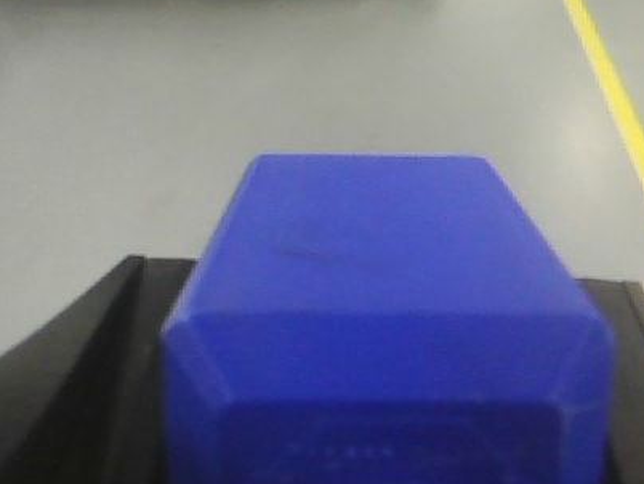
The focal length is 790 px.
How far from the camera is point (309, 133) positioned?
188.0 cm

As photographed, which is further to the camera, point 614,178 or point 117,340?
point 614,178

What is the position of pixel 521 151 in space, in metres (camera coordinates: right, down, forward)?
(0.453, -0.205, 1.769)

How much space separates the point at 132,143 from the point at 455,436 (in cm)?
190.3

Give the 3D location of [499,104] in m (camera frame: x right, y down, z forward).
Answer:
(0.438, -0.339, 1.921)

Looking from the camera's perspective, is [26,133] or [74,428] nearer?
[74,428]

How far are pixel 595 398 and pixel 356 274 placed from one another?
27mm

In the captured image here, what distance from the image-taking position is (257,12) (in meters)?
2.405

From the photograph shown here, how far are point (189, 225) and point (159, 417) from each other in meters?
1.587

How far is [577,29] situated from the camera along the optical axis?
86.07 inches

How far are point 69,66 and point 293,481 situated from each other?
2310 mm

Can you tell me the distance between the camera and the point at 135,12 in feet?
8.070

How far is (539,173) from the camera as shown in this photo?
1.702 metres

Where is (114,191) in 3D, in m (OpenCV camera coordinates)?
(-0.455, -0.113, 1.766)

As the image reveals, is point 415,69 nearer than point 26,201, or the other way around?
point 26,201

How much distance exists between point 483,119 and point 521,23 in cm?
52.9

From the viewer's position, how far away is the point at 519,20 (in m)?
2.251

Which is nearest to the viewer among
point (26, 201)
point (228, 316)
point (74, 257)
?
point (228, 316)

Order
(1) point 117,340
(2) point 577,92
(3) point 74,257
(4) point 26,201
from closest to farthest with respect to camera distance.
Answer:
1. (1) point 117,340
2. (3) point 74,257
3. (4) point 26,201
4. (2) point 577,92

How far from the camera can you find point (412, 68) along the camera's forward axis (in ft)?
6.827

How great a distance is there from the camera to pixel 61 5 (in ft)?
8.286

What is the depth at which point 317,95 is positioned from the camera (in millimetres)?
2014

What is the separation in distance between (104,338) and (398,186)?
0.044 m
